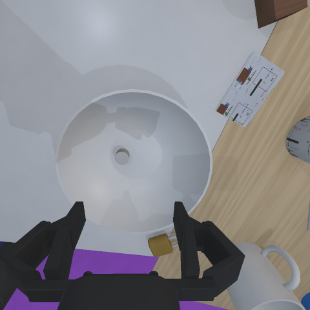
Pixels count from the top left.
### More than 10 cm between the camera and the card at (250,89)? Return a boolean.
true

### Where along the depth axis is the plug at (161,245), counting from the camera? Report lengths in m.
about 0.327 m

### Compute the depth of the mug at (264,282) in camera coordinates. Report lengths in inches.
about 11.4 in

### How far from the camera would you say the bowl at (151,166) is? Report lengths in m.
about 0.295 m

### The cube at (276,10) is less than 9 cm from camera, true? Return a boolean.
false

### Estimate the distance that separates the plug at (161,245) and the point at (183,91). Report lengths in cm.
about 25.4 cm

